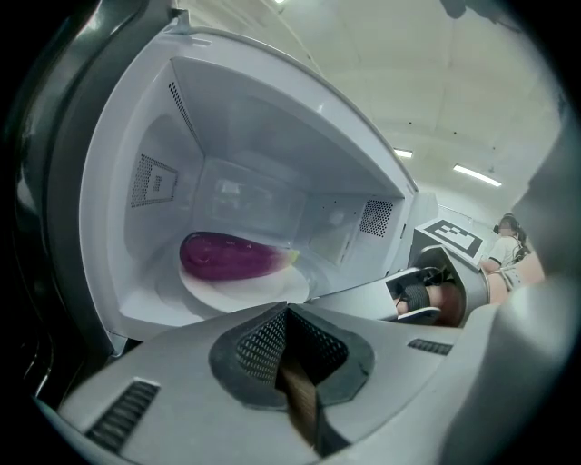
* **the microwave at (237, 136) observed depth:** 147mm
* **camera depth of the eggplant at (231, 257):** 115mm
* **Distance (the eggplant at (231, 257), the microwave at (237, 136)):** 148mm
* **camera-to-spot at pixel (398, 126) distance:** 2221mm
